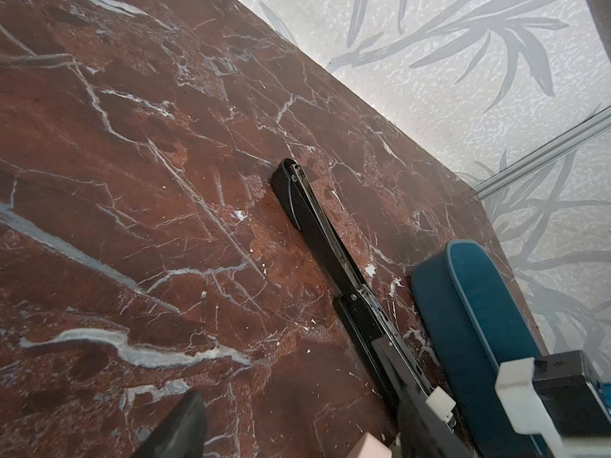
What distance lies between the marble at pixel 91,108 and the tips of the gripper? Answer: approximately 24.6 cm
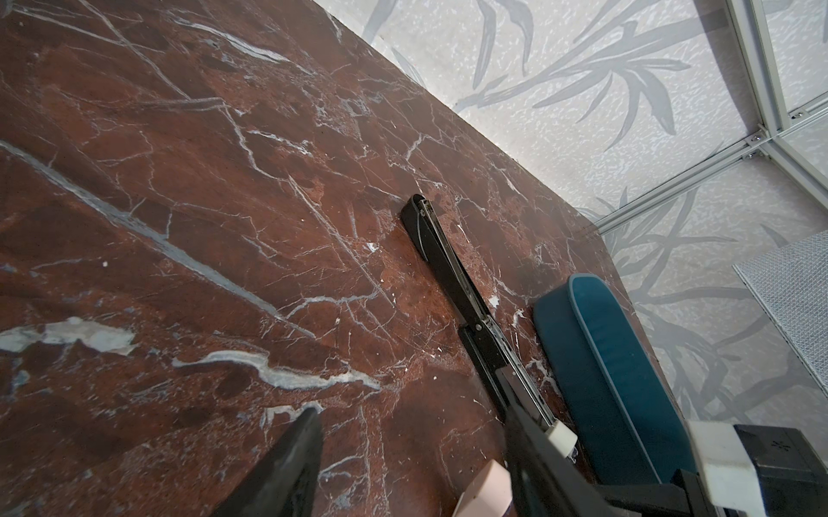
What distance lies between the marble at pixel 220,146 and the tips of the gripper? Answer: approximately 23.8 cm
